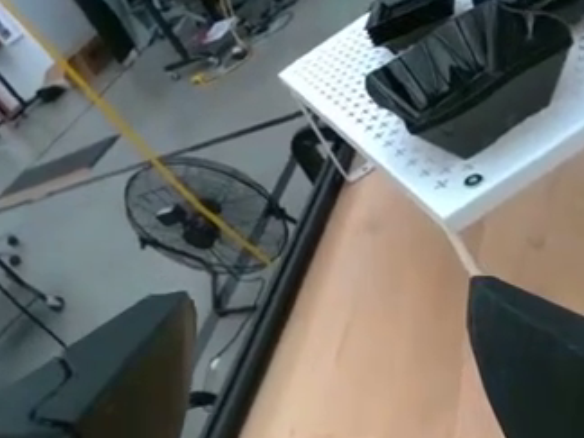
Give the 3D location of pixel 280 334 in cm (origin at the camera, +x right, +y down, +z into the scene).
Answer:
(-1.0, 9.6, 49.4)

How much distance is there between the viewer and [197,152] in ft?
10.748

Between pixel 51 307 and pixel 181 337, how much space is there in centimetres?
296.9

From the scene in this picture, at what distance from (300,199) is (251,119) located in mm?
1039

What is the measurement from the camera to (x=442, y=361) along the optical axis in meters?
0.392

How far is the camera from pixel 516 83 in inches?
10.69

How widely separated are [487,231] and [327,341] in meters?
0.151

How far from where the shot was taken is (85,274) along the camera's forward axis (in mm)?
2898

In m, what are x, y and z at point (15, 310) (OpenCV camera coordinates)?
(-1.378, 0.457, 2.864)

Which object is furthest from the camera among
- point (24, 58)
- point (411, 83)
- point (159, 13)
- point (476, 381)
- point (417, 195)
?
point (24, 58)

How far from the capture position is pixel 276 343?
1.602ft

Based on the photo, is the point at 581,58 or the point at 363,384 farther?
the point at 363,384

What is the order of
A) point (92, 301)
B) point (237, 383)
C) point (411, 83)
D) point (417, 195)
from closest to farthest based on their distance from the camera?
point (417, 195) → point (411, 83) → point (237, 383) → point (92, 301)

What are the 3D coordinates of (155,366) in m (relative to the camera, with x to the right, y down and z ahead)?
(-0.019, 0.021, 0.082)

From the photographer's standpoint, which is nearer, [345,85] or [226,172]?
[345,85]

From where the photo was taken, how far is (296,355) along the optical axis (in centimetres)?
46.7

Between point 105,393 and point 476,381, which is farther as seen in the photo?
point 476,381

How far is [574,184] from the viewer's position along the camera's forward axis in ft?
1.458

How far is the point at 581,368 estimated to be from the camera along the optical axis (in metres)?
0.075

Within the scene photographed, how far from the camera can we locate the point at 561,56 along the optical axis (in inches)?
10.66

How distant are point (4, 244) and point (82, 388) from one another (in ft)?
14.347

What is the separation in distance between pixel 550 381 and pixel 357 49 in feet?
1.425

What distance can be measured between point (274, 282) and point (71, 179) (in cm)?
407.7
